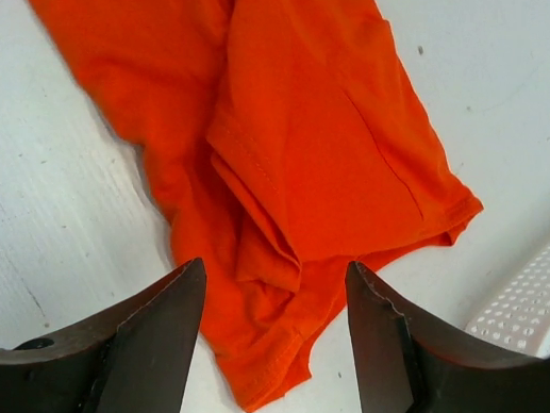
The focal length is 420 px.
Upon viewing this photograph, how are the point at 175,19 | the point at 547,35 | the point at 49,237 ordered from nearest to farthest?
1. the point at 49,237
2. the point at 175,19
3. the point at 547,35

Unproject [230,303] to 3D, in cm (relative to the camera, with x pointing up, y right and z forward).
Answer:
(-5.8, -2.6, 24.8)

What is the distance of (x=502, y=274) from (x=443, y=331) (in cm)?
36.9

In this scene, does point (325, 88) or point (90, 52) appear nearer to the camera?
point (90, 52)

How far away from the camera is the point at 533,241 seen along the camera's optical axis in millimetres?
421

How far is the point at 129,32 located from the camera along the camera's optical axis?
0.756 feet

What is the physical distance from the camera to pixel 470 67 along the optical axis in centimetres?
37.0

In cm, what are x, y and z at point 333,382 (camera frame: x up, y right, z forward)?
(-13.1, 4.4, 30.4)

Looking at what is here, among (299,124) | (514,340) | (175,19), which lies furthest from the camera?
(514,340)

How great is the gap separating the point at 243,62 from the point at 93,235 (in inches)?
4.89

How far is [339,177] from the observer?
0.28 metres

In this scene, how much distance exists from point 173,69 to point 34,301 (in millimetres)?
142

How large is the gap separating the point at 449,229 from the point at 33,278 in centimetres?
28.5

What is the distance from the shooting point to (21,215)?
212mm

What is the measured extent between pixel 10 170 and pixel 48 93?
43 mm

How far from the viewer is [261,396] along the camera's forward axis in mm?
252

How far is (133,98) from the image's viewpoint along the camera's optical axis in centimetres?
22.3

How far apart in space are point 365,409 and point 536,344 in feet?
0.80

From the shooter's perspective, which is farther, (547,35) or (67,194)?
(547,35)

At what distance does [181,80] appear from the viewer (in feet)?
0.77

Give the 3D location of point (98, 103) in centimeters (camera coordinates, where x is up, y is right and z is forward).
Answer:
(5.4, -9.2, 22.3)

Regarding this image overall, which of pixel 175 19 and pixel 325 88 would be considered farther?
pixel 325 88

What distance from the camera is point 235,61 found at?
0.756ft
